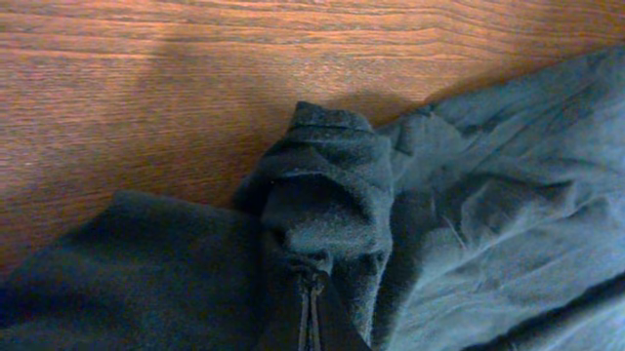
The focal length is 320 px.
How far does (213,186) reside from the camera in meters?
0.143

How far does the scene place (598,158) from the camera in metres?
0.253

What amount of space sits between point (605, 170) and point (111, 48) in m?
0.350

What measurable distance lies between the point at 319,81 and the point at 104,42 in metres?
0.092

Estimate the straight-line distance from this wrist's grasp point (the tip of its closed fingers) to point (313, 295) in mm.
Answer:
20

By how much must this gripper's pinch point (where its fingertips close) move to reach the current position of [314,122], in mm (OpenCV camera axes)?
(1, -56, 35)

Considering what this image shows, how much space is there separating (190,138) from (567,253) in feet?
0.941

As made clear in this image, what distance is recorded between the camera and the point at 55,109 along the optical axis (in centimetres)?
11.7

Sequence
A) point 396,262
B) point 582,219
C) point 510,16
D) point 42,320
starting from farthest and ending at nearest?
point 582,219 > point 510,16 > point 396,262 > point 42,320

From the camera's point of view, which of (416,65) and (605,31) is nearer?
(416,65)

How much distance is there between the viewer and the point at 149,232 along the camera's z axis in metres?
0.134

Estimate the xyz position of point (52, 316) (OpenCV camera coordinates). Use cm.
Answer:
(-10.2, 5.5, 12.2)

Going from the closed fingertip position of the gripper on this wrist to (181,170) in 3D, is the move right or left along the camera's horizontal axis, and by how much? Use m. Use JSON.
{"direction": "left", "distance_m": 0.056}

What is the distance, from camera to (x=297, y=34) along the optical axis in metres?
0.151

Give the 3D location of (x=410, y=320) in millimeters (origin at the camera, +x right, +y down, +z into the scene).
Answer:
(59, 87, 191)

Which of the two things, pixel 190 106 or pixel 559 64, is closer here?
pixel 190 106

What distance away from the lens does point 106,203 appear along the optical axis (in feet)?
0.416

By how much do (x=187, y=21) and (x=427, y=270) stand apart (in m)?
0.172

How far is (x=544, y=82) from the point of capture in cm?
22.3

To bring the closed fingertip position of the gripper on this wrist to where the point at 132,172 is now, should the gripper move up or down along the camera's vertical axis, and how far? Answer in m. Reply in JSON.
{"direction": "up", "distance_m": 0.035}

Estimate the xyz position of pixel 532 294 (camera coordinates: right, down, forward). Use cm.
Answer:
(16.5, 8.9, 23.6)

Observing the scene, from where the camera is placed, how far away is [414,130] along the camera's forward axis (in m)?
0.178

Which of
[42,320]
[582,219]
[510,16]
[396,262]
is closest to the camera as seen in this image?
[42,320]

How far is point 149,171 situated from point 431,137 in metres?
0.148

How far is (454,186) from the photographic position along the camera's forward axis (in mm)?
199

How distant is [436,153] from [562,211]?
4.94 inches

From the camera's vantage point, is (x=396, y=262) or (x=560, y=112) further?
(x=560, y=112)
